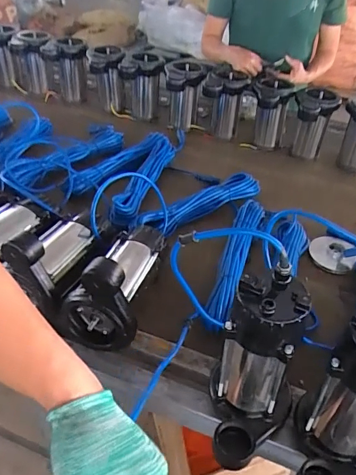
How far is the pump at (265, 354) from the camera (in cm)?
52.3
